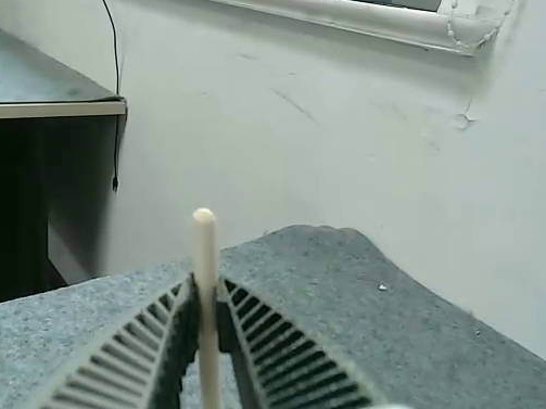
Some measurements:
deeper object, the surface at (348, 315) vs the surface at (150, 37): surface at (150, 37)
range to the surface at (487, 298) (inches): 19.1
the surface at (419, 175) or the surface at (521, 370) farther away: surface at (419, 175)
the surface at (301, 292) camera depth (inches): 18.2
